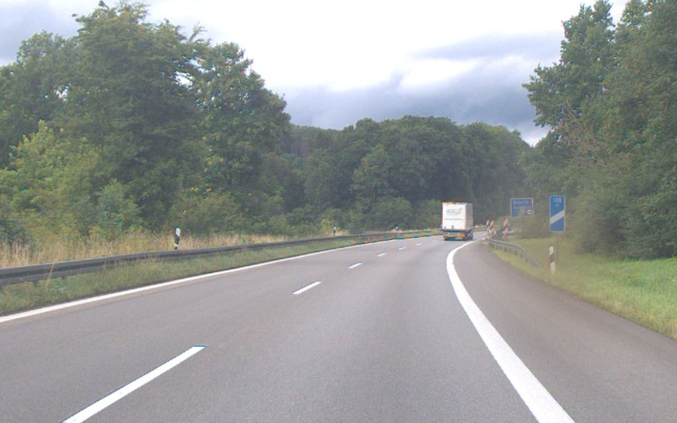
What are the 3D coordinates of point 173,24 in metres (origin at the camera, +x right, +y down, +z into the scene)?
(-6.80, -7.36, 48.72)

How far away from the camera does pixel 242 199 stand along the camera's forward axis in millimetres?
71966

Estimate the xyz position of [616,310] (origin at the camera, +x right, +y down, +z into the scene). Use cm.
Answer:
(529, 181, 2190)

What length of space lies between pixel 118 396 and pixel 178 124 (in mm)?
37236

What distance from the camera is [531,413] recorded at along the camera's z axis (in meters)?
9.74

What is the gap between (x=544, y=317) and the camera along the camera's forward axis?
20299 mm

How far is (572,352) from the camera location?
1467cm

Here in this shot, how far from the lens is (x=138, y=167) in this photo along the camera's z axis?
47.3m

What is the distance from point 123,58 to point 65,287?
78.7ft

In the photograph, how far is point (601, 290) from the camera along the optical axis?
2651 centimetres

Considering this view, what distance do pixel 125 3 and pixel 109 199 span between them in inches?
450

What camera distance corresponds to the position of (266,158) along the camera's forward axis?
7428 cm

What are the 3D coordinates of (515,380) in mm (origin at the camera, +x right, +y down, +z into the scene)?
(1823, 1652, 11856)

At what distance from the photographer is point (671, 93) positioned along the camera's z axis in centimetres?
4164

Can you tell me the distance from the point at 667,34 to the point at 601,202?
12.1 metres

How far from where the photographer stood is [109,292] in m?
26.6
